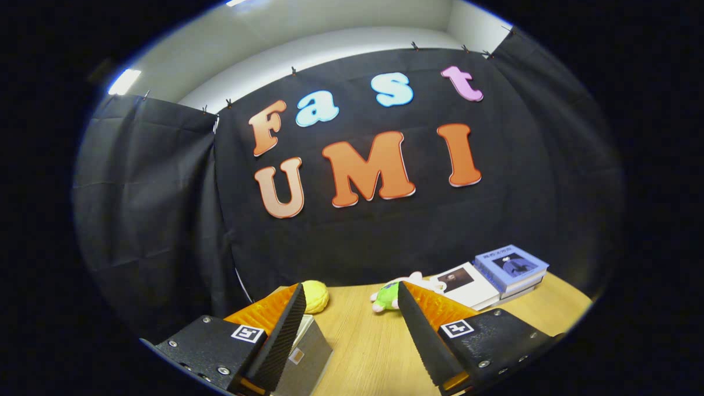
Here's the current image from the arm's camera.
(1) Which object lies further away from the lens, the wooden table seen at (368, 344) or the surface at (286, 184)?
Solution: surface at (286, 184)
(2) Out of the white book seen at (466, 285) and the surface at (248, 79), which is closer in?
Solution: white book seen at (466, 285)
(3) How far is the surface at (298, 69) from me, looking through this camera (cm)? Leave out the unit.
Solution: 95.9
